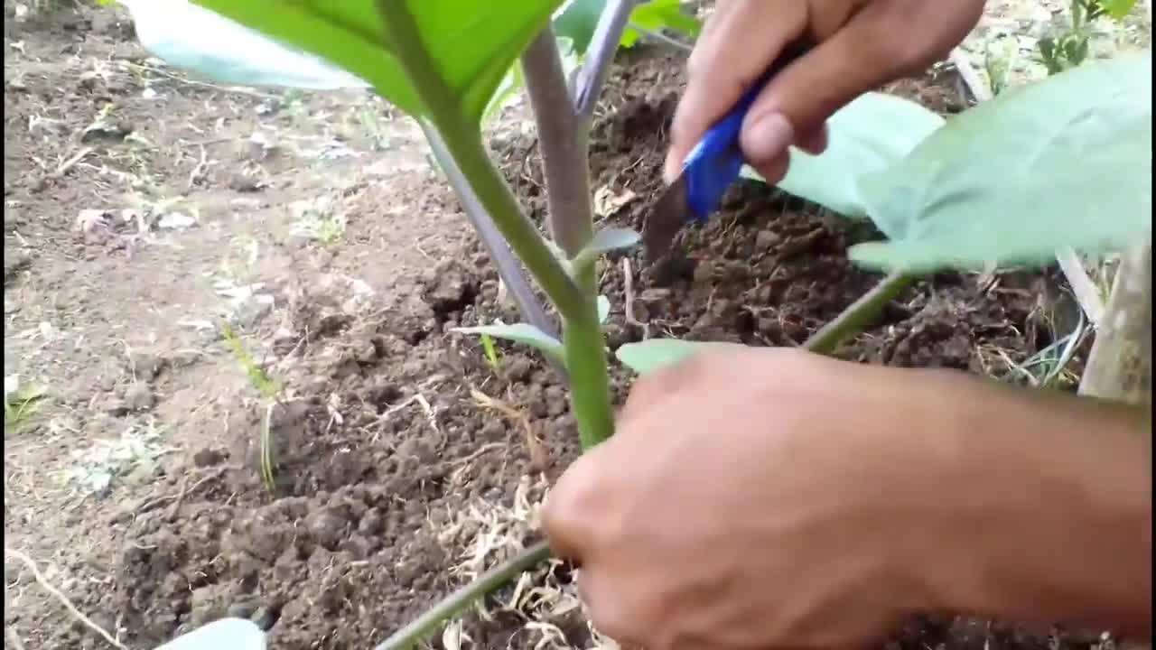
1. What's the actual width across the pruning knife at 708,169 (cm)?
roughly 2 cm
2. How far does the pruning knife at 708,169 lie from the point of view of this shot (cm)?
roughly 57 cm
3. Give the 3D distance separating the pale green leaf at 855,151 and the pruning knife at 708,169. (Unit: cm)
roughly 15 cm
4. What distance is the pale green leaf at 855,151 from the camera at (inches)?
roughly 27 in
